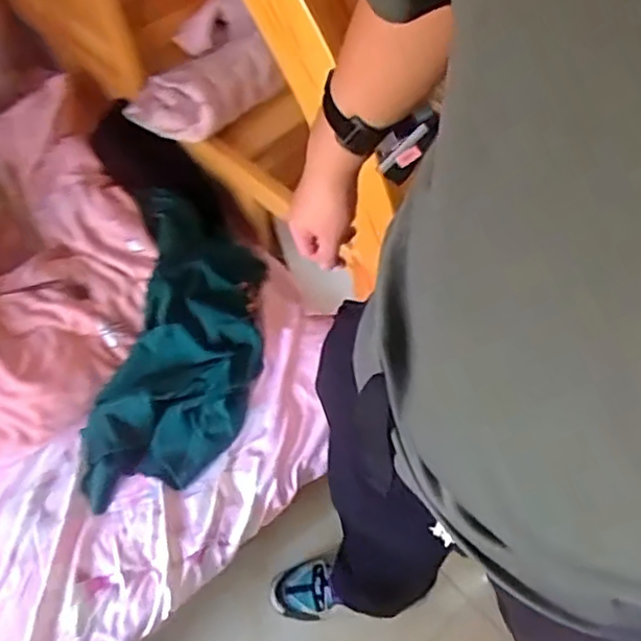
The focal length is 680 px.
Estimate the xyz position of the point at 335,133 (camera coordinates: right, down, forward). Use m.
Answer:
(0.014, -0.168, 0.607)

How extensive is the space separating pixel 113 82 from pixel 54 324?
631 mm

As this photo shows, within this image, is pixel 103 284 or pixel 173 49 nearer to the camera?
pixel 103 284

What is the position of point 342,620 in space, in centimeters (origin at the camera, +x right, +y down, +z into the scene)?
(4.5, 60.0, 135.0)

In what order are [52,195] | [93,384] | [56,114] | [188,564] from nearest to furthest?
[188,564] < [93,384] < [52,195] < [56,114]

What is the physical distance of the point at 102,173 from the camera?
4.313 feet

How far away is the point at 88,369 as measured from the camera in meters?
1.16

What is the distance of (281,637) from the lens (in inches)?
53.42

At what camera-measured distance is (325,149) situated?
64.1cm

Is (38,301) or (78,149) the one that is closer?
(38,301)

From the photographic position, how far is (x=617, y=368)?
35.6 centimetres

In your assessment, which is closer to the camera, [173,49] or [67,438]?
[67,438]

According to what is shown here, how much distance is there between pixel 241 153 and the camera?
4.043 ft

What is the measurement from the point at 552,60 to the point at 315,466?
936mm

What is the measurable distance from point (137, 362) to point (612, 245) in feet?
3.05

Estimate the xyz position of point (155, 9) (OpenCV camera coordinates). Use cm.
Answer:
(-32.5, -61.0, 132.7)

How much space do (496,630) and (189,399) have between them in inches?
28.17

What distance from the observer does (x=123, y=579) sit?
1.05 metres

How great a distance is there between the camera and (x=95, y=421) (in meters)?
1.11

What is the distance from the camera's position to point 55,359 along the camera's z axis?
3.716ft

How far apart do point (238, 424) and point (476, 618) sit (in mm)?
599

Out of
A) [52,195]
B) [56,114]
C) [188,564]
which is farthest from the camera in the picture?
[56,114]

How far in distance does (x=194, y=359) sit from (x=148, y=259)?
205 mm
